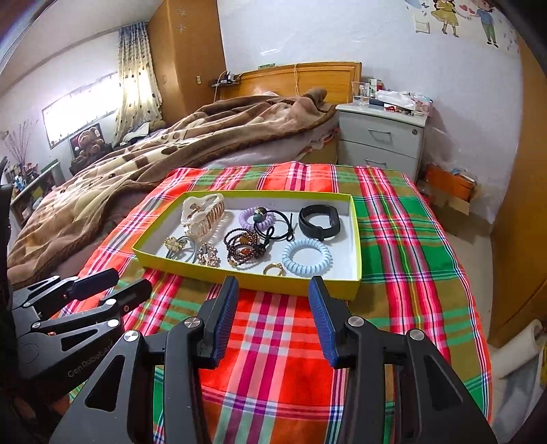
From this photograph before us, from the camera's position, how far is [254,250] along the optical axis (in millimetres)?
245

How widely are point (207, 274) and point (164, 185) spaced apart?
1.188ft

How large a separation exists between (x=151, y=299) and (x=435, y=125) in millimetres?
1325

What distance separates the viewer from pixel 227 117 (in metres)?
1.122

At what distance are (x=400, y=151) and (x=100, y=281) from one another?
0.970m

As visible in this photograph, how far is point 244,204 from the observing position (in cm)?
33.0

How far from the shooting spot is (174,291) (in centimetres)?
22.3

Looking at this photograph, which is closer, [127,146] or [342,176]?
[342,176]

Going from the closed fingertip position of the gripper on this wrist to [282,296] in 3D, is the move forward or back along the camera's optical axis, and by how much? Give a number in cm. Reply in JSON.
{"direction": "forward", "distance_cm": 7.9}

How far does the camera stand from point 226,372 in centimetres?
14.8

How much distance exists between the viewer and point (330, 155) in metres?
0.928

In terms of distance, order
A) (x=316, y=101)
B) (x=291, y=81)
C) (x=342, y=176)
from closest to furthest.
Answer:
(x=342, y=176), (x=316, y=101), (x=291, y=81)

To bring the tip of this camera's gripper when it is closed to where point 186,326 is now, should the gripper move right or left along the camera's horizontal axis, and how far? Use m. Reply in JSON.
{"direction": "left", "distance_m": 0.036}

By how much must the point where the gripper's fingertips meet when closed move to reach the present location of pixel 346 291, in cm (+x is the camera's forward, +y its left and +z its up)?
(5.3, -6.9, -2.1)

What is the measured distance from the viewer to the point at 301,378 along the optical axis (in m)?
0.141

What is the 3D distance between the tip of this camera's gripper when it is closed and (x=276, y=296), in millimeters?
86

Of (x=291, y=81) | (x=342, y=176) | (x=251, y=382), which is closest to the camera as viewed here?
(x=251, y=382)

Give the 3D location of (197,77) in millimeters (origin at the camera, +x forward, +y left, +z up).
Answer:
(1581, 731, 1501)

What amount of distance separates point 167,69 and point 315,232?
2.357 metres

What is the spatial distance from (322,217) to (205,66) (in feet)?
7.184

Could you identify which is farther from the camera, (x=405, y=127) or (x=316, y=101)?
(x=316, y=101)

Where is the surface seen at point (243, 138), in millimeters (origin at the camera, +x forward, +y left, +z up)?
(677, 98, 316)

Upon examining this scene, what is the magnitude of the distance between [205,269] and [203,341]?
142 millimetres

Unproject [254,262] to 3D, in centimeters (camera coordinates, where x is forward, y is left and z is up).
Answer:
(24.3, 2.0, -3.8)

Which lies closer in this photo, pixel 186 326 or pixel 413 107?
pixel 186 326

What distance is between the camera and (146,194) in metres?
0.518

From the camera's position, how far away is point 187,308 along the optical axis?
204 millimetres
